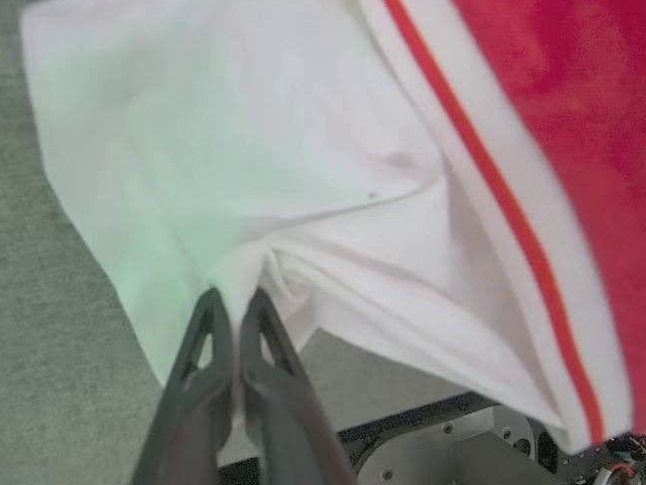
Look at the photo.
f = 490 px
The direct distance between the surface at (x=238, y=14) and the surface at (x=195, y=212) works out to 4.4 cm.
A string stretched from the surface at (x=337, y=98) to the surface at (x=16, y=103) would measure 7.1 cm.
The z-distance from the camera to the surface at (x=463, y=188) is 12.9 cm.
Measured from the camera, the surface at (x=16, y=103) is 9.4 cm away.
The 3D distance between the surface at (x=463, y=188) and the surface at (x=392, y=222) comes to 2.1 cm.
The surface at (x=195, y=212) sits 11.0 cm from the camera.
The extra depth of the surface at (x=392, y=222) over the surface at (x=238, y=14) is 2.4 cm.
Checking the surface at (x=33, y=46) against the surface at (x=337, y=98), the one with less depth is the surface at (x=33, y=46).
